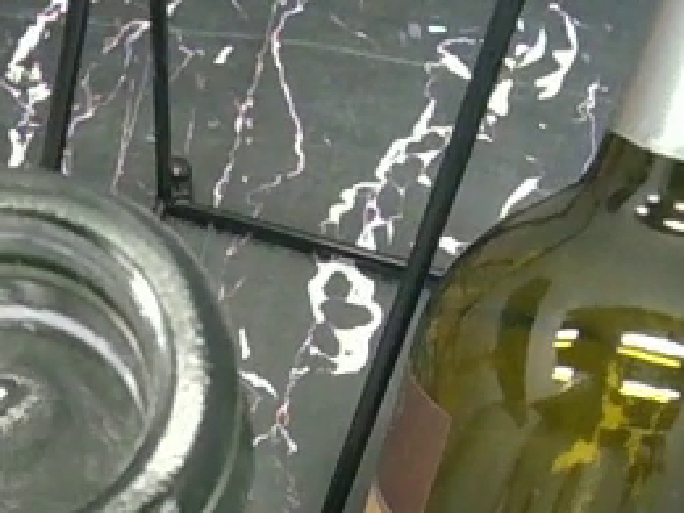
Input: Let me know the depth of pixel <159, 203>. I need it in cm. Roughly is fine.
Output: 40 cm.
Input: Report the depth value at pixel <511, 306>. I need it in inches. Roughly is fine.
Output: 9 in.
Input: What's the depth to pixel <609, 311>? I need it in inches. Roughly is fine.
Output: 8 in.
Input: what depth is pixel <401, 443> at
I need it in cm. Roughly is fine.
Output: 23 cm.
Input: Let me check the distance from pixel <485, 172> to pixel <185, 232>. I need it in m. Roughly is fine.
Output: 0.11 m.
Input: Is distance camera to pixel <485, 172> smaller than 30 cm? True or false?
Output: False.
